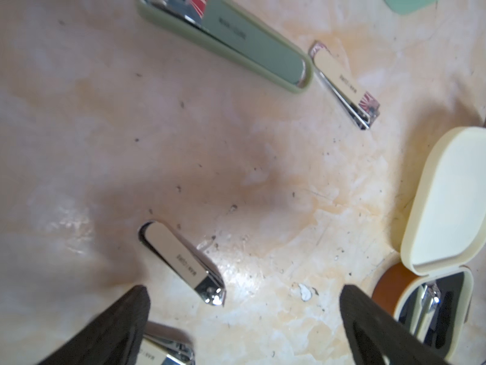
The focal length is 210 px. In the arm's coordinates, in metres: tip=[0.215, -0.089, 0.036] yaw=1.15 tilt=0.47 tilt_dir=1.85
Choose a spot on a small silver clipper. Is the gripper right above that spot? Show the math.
Small silver clipper: at (182, 262)
Spot straight below the gripper: (226, 266)
Gap right in the image: about -0.025 m
Gap up in the image: about 0.010 m
Image right, in the arm's axes = (cos(yaw), sin(yaw)) = (cos(1.15), sin(1.15)) = (0.408, 0.913)
Image up, in the arm's axes = (-sin(yaw), cos(yaw)) = (-0.913, 0.408)
Move = gap right * image right + gap up * image up = -0.025 * (0.408, 0.913) + 0.010 * (-0.913, 0.408) = (-0.019, -0.019) m
Goal = tip + move = (0.215, -0.089) + (-0.019, -0.019) = (0.196, -0.108) m
Length of the move = sqrt((-0.019)^2 + (-0.019)^2) = 0.027 m
Lined up (within 0.02 m)? 0.027 >= 0.02, so no
